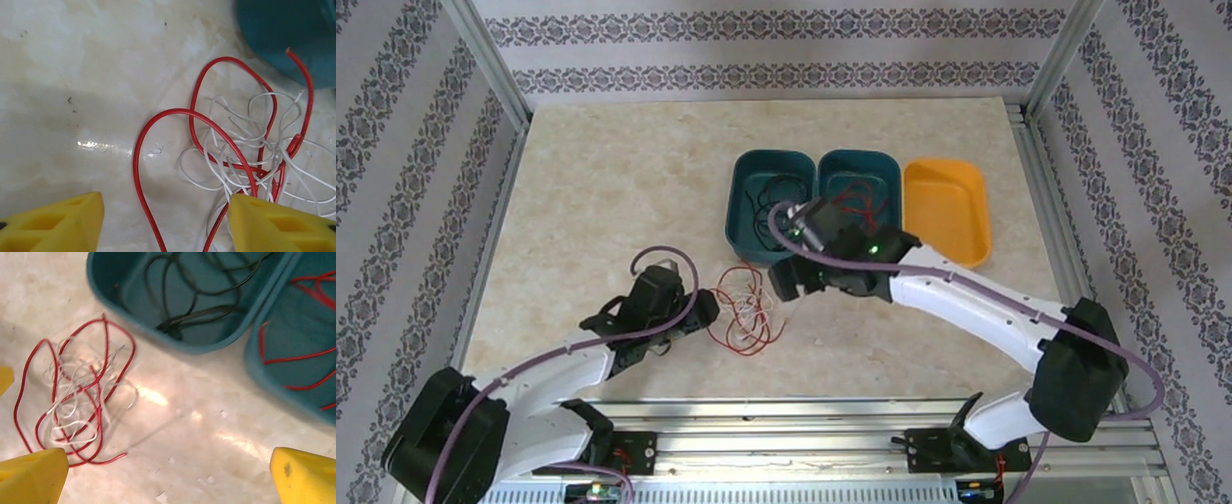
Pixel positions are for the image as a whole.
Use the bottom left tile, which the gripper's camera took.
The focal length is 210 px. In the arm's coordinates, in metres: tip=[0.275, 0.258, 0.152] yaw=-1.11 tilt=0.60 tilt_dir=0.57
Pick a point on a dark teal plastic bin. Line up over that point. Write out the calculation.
Dark teal plastic bin: at (121, 288)
Going straight down, the gripper lands at: (178, 429)
Error right in the picture ~ -0.065 m
Error up in the picture ~ 0.166 m
Picture right, in the arm's axes = (cos(yaw), sin(yaw)) = (cos(-1.11), sin(-1.11)) = (0.445, -0.896)
Picture up, in the arm's axes = (-sin(yaw), cos(yaw)) = (0.896, 0.445)
Move = error right * picture right + error up * picture up = -0.065 * (0.445, -0.896) + 0.166 * (0.896, 0.445) = (0.120, 0.132) m
Target = tip + move = (0.275, 0.258) + (0.120, 0.132) = (0.395, 0.390) m
Length of the move = sqrt(0.120**2 + 0.132**2) = 0.178 m
Lined up already (within 0.02 m)? 0.178 >= 0.02, so no
